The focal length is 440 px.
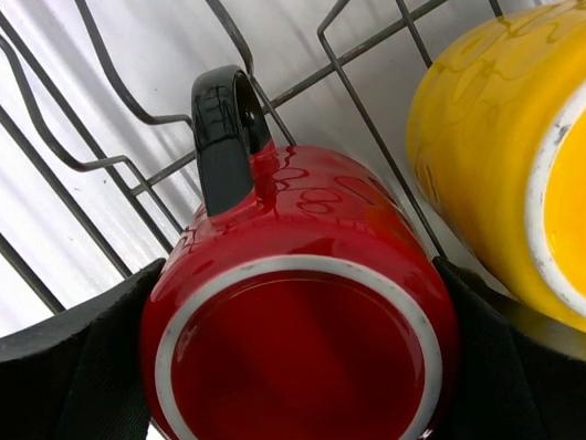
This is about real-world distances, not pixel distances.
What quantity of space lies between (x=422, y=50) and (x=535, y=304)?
121 mm

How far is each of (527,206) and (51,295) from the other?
22.3cm

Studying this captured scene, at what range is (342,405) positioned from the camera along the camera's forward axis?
106mm

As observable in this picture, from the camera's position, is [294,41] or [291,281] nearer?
[291,281]

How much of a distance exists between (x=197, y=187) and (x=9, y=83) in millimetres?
93

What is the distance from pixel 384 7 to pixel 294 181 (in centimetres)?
10.2

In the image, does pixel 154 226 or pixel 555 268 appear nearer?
pixel 555 268

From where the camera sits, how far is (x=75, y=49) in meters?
0.18

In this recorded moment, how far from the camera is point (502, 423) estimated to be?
3.61 inches

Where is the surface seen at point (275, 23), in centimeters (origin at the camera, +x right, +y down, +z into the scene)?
(-0.7, -8.2, 17.8)

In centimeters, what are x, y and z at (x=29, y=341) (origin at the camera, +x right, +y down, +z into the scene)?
(-5.0, 2.3, 8.3)

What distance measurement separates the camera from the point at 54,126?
0.644ft

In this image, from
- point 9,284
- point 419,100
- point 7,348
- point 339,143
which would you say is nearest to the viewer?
point 7,348

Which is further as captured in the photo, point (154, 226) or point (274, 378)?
point (154, 226)

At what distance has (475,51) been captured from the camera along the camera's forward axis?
0.426ft

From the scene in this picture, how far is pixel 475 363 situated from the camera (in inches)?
4.18

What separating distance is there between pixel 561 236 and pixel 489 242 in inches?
0.60

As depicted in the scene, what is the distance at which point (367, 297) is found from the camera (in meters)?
0.09

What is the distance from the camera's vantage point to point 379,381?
4.07 inches

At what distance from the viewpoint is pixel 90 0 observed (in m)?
0.18

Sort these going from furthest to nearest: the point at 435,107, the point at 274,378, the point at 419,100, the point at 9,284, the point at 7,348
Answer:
1. the point at 9,284
2. the point at 419,100
3. the point at 435,107
4. the point at 274,378
5. the point at 7,348

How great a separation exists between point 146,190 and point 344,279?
0.14m

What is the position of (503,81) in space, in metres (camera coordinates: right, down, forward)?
(0.049, -0.032, 0.099)
